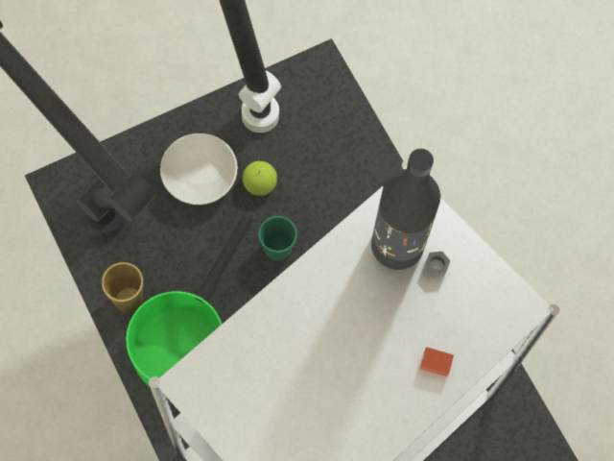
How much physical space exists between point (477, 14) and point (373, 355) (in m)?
1.87

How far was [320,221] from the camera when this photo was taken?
2.38m

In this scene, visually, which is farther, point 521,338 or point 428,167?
point 521,338

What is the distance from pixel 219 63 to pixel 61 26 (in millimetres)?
435

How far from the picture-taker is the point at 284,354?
1.73 m

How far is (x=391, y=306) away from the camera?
5.763 ft

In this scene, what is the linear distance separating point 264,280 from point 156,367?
0.25 metres

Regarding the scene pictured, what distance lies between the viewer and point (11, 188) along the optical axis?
3.20m

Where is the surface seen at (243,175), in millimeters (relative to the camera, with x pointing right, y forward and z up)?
(-120, 2371, 104)

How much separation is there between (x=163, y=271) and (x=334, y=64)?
0.54m

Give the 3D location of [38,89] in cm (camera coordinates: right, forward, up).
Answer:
(-45.9, 215.8, 24.1)

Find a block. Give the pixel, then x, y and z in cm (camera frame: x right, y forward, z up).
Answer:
(436,361), at (17.7, 171.3, -17.8)

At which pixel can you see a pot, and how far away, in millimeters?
[177, 319], 2306 millimeters

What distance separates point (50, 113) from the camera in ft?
7.01

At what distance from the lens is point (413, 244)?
167.9 centimetres

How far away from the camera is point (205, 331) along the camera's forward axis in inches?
90.51

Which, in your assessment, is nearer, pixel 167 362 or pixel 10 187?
pixel 167 362

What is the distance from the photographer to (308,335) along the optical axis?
1739 mm
